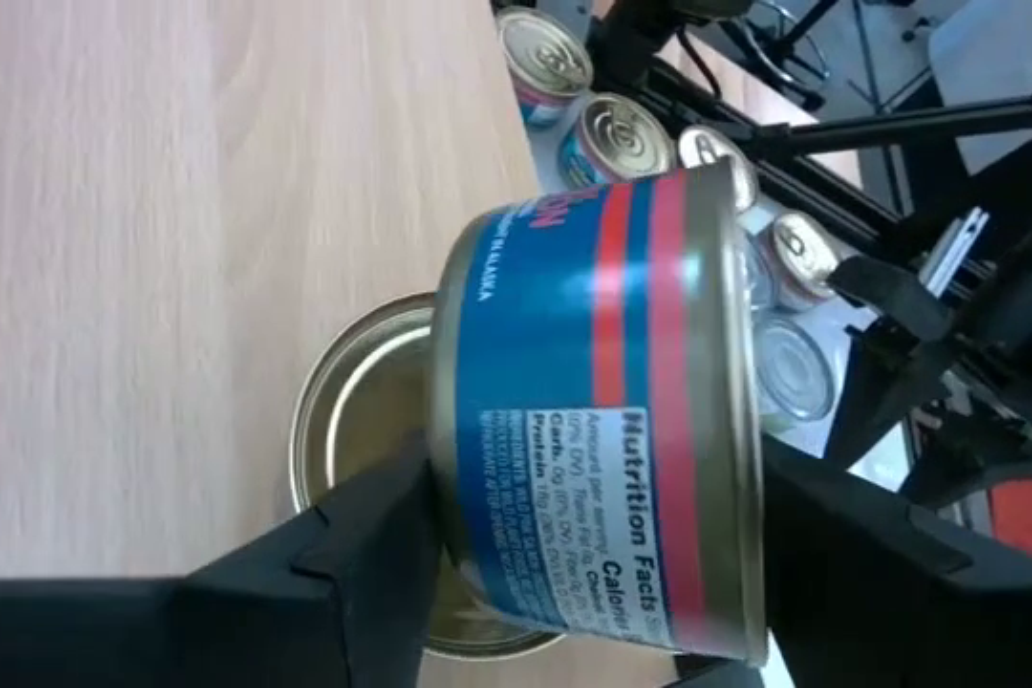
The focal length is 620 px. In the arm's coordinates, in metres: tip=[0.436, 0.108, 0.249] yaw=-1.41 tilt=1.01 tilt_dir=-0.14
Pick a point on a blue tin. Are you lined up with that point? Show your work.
Blue tin: pixel (608, 404)
Going straight down, the gripper lands at: (585, 458)
Offset right in the picture ≈ -0.013 m (as if seen from straight overhead; perspective puts the point's pixel right of the landing spot)
Offset up in the picture ≈ -0.007 m (as if seen from straight overhead; perspective puts the point's pixel above the landing spot)
Picture right, in the arm's axes = (cos(yaw), sin(yaw)) = (cos(-1.41), sin(-1.41)) = (0.160, -0.987)
Picture up, in the arm's axes = (-sin(yaw), cos(yaw)) = (0.987, 0.160)
Move = offset right × picture right + offset up × picture up = -0.013 × (0.160, -0.987) + (-0.007) × (0.987, 0.160) = (-0.009, 0.012) m
New position = tip + move = (0.436, 0.108) + (-0.009, 0.012) = (0.427, 0.120) m
Distance to move = √((-0.009)² + 0.012²) = 0.015 m
Lined up (within 0.02 m)? 0.015 < 0.02, so yes
